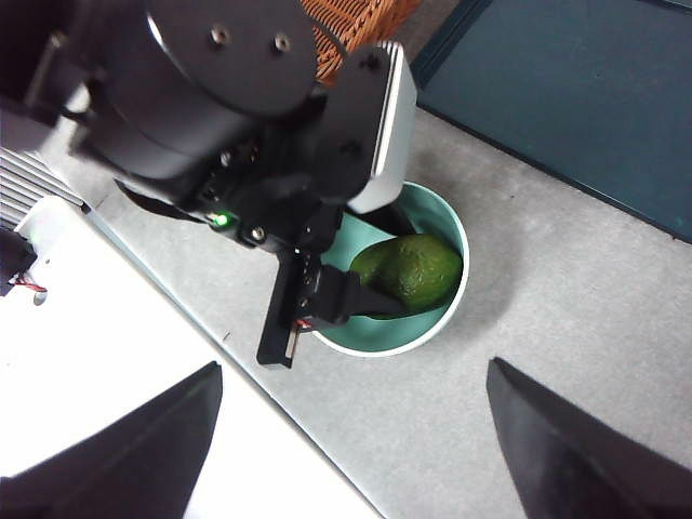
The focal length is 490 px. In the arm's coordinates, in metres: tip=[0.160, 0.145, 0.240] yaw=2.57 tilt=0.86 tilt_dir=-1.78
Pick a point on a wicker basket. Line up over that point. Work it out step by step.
Wicker basket: pixel (359, 22)
Where the gripper would land: (483, 435)
Gap right in the picture: about -0.053 m
Gap up in the picture: about 0.295 m
Picture right, in the arm's axes = (cos(yaw), sin(yaw)) = (cos(2.57), sin(2.57)) = (-0.841, 0.541)
Picture up, in the arm's axes = (-sin(yaw), cos(yaw)) = (-0.541, -0.841)
Move = gap right * picture right + gap up * picture up = -0.053 * (-0.841, 0.541) + 0.295 * (-0.541, -0.841) = (-0.115, -0.277) m
New position = tip + move = (0.160, 0.145) + (-0.115, -0.277) = (0.045, -0.132) m
Length of the move = sqrt((-0.115)^2 + (-0.277)^2) = 0.300 m
Lined up already (within 0.02 m)? 0.300 >= 0.02, so no
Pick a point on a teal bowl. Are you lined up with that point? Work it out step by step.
Teal bowl: pixel (363, 335)
Where the gripper would land: (483, 435)
Gap right in the picture: about -0.068 m
Gap up in the picture: about 0.062 m
Picture right, in the arm's axes = (cos(yaw), sin(yaw)) = (cos(2.57), sin(2.57)) = (-0.841, 0.541)
Picture up, in the arm's axes = (-sin(yaw), cos(yaw)) = (-0.541, -0.841)
Move = gap right * picture right + gap up * picture up = -0.068 * (-0.841, 0.541) + 0.062 * (-0.541, -0.841) = (0.024, -0.089) m
New position = tip + move = (0.160, 0.145) + (0.024, -0.089) = (0.184, 0.056) m
Length of the move = sqrt(0.024^2 + (-0.089)^2) = 0.092 m
Lined up (within 0.02 m)? 0.092 >= 0.02, so no
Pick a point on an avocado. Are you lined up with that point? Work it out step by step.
Avocado: pixel (416, 269)
Where the gripper would land: (483, 435)
Gap right in the picture: about -0.023 m
Gap up in the picture: about 0.095 m
Picture right, in the arm's axes = (cos(yaw), sin(yaw)) = (cos(2.57), sin(2.57)) = (-0.841, 0.541)
Picture up, in the arm's axes = (-sin(yaw), cos(yaw)) = (-0.541, -0.841)
Move = gap right * picture right + gap up * picture up = -0.023 * (-0.841, 0.541) + 0.095 * (-0.541, -0.841) = (-0.032, -0.092) m
New position = tip + move = (0.160, 0.145) + (-0.032, -0.092) = (0.128, 0.053) m
Length of the move = sqrt((-0.032)^2 + (-0.092)^2) = 0.097 m
Lined up (within 0.02 m)? 0.097 >= 0.02, so no
